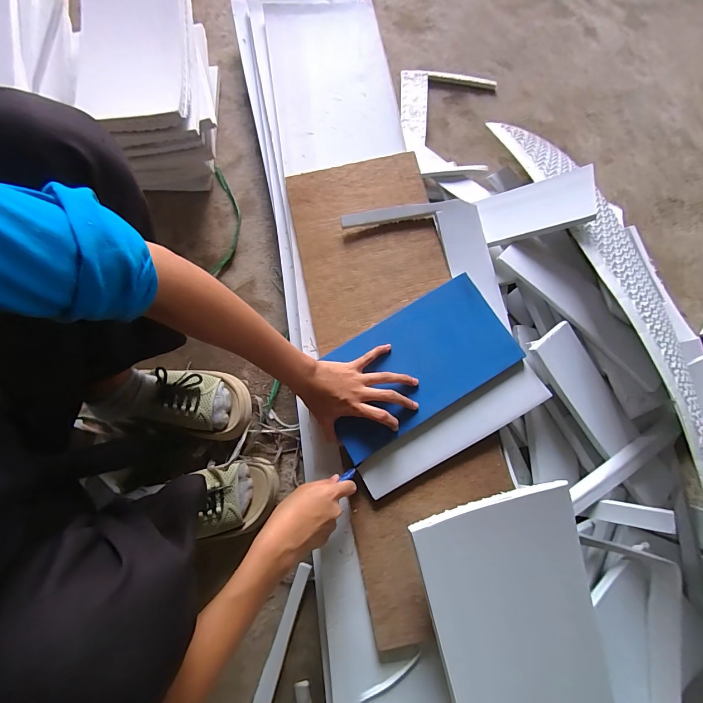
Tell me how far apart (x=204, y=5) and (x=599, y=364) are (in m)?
1.080

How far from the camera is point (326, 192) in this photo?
56.1 centimetres

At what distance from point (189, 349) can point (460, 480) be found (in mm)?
480

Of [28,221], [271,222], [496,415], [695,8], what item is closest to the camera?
[28,221]

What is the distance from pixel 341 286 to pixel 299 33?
539 mm

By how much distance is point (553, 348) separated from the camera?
0.476m

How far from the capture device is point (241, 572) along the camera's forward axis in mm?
319

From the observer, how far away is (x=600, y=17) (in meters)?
0.796

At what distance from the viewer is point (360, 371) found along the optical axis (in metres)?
0.465

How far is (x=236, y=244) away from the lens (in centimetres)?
62.8

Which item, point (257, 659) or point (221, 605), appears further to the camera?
point (257, 659)

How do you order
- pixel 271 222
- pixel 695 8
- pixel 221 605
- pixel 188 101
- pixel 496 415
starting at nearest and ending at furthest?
1. pixel 221 605
2. pixel 496 415
3. pixel 188 101
4. pixel 271 222
5. pixel 695 8

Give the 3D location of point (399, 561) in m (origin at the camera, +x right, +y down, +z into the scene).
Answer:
(0.063, 0.276, 0.446)

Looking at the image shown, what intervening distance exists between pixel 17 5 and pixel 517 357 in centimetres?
105.6

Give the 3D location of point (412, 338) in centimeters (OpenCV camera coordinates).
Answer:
(8.8, -1.9, 48.6)

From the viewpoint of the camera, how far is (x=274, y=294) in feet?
2.002

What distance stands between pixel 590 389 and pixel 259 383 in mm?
509

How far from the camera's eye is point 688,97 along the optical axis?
738 millimetres

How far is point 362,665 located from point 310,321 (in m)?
0.463

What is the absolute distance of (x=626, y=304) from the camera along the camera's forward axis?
0.437 m

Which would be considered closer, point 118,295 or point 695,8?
point 118,295

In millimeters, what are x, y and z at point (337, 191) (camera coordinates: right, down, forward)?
(-23, -266, 562)

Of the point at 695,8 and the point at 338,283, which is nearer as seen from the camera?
the point at 338,283
